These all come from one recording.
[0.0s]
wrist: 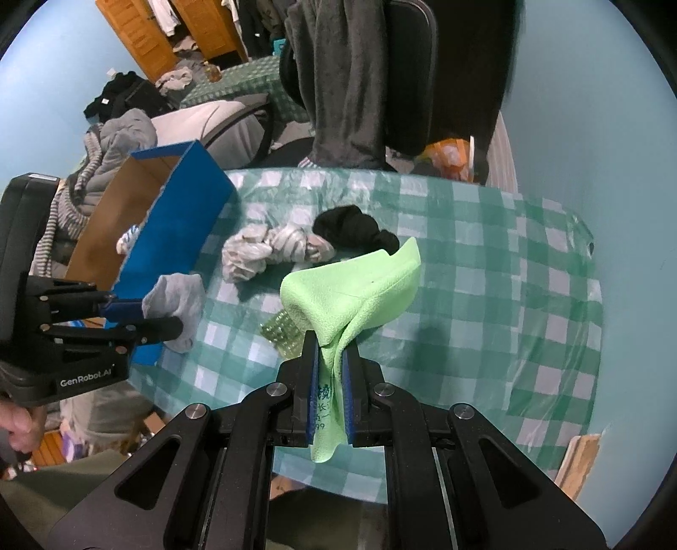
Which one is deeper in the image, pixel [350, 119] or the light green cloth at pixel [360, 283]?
pixel [350, 119]
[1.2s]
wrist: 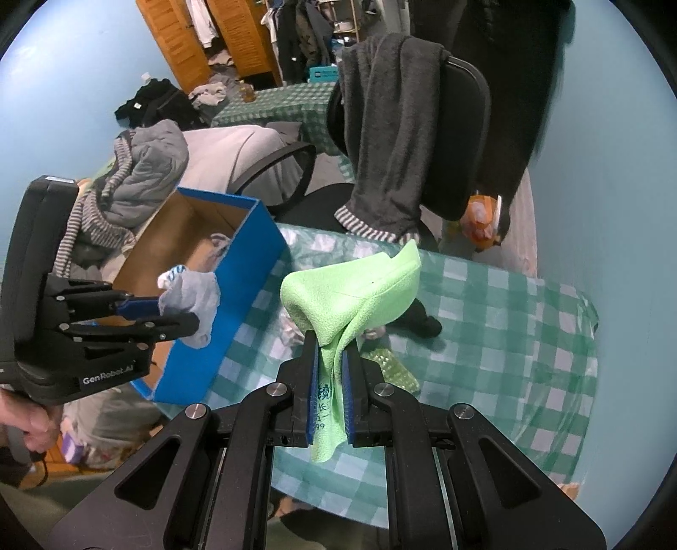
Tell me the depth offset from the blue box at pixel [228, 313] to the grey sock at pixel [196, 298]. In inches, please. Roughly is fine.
-6 inches
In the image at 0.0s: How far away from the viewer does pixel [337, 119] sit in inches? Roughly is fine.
22 inches
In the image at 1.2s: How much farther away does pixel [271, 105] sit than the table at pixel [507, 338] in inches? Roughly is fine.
47 inches
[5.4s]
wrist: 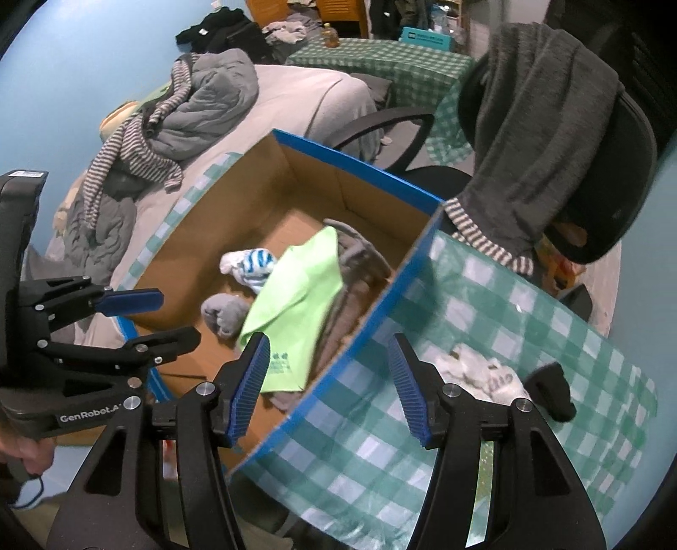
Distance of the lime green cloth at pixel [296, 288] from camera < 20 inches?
yes
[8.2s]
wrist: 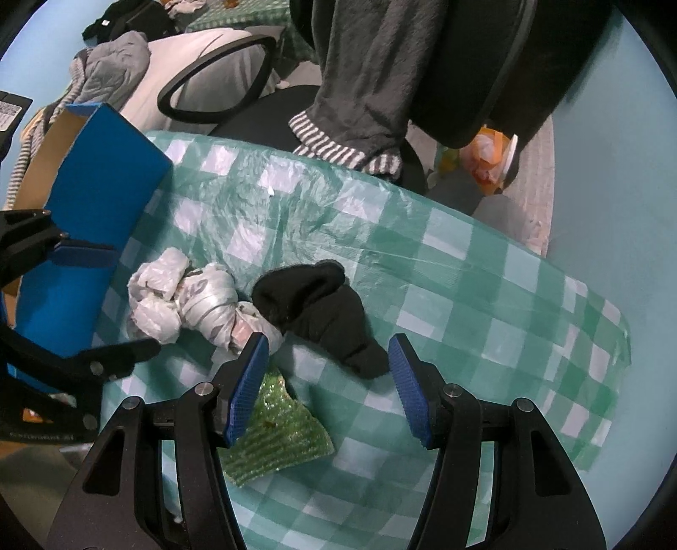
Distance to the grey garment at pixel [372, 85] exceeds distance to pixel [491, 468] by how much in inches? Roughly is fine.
9 inches
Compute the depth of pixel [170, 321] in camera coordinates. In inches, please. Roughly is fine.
6 inches
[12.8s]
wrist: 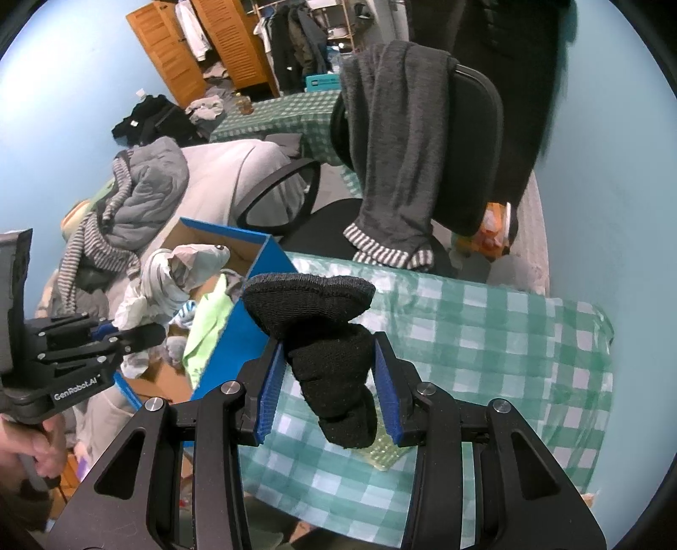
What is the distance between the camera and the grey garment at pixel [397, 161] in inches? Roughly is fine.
21 inches
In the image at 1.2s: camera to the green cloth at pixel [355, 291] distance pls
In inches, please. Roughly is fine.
4 inches
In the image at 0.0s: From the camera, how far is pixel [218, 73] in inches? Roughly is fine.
56 inches
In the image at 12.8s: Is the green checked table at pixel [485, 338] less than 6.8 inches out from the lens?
no
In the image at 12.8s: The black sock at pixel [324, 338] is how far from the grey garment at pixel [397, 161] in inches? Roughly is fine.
22 inches
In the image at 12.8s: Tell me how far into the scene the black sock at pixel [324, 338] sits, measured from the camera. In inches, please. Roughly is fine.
4 inches
